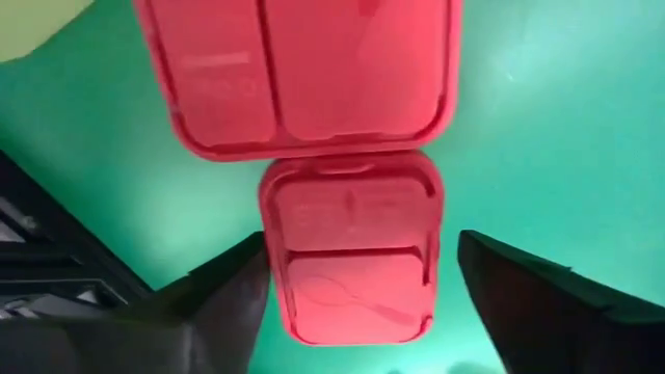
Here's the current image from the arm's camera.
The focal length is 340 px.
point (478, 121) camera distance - 16.0cm
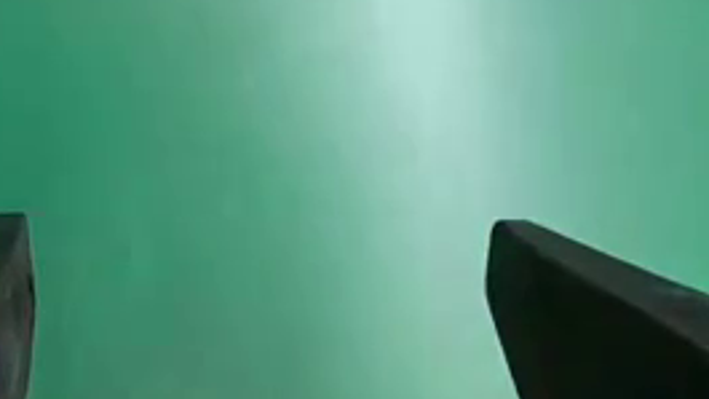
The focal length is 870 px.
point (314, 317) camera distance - 28.4cm
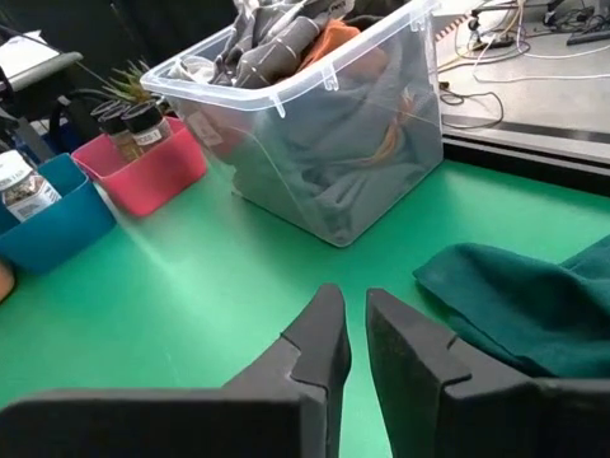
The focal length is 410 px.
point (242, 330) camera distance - 31.8cm
